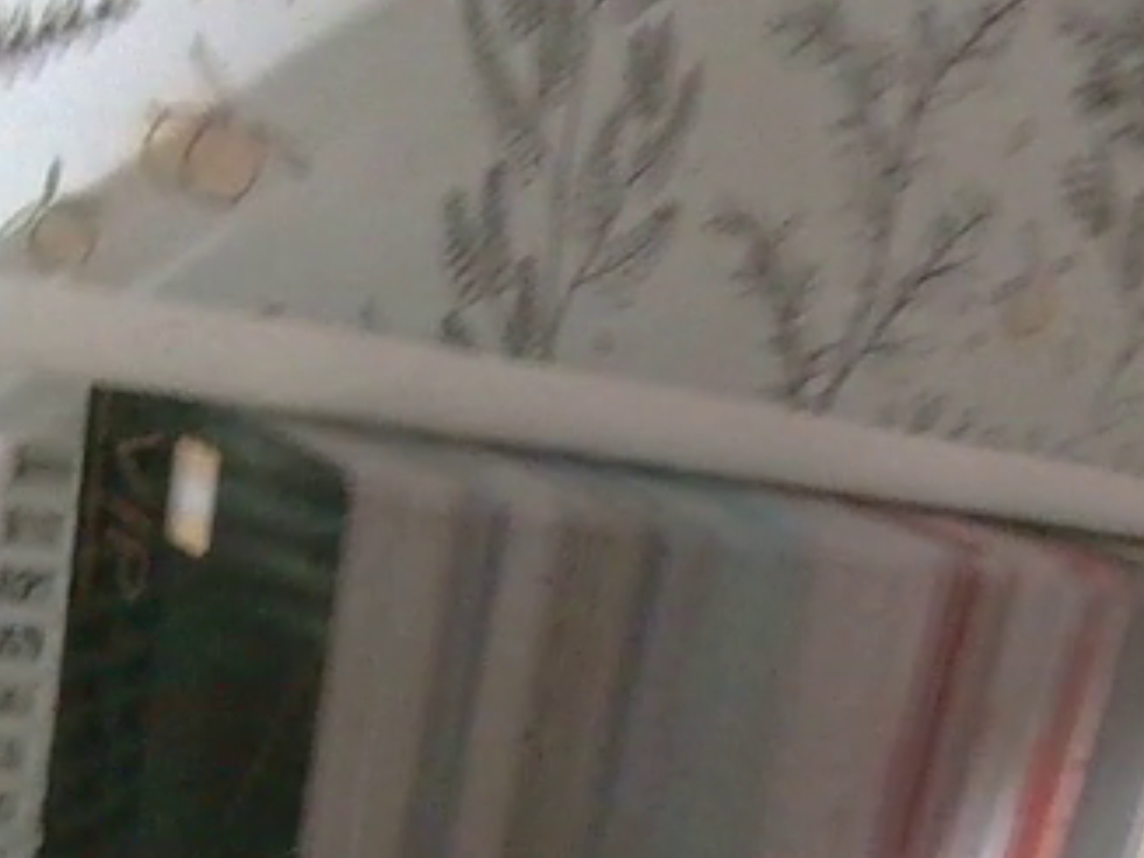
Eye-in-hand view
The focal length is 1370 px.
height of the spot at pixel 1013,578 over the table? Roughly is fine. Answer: ~6 cm
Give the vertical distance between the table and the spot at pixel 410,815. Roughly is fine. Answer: ~6 cm
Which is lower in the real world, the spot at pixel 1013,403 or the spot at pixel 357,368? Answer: the spot at pixel 1013,403
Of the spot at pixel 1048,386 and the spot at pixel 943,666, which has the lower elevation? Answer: the spot at pixel 1048,386
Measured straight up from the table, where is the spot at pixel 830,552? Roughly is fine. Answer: ~6 cm
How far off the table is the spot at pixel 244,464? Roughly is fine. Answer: ~4 cm
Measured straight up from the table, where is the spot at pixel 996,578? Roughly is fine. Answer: ~6 cm
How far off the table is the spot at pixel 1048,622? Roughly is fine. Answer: ~6 cm
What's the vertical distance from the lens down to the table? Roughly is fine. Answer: ~17 cm
